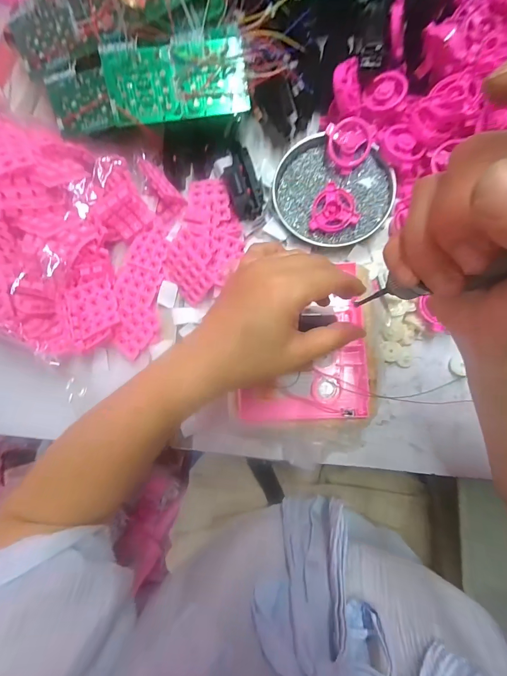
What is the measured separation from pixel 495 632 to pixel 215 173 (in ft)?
1.637

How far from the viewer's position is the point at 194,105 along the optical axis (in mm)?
336

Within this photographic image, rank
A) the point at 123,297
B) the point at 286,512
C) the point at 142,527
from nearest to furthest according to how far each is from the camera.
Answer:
the point at 286,512, the point at 123,297, the point at 142,527

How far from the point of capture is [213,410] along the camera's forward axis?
0.363 m

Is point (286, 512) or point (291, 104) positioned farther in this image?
point (291, 104)

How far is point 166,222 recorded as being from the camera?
1.260 ft

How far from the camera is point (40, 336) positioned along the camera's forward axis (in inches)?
13.49

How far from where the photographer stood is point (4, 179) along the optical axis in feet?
1.025

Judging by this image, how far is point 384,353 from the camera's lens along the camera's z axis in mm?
358

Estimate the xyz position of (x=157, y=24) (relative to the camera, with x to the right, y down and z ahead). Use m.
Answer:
(-0.101, -0.331, 0.329)

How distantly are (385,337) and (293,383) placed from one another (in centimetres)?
12.1

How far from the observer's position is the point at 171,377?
21.7 cm

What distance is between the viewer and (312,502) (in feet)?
1.128

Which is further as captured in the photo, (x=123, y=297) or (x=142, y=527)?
(x=142, y=527)

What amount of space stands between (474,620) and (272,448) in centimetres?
20.0

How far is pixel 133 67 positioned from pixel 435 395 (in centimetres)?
45.9

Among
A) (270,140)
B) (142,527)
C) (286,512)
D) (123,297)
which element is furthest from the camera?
(142,527)

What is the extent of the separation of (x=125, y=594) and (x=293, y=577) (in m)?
0.129

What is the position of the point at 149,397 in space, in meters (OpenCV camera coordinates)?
(-0.074, 0.043, 0.223)

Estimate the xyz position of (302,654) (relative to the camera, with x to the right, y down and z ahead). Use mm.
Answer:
(29, 186, 184)

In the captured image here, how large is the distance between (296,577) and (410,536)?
246 mm

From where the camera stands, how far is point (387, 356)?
0.356 m

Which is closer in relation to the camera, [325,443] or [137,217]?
[325,443]
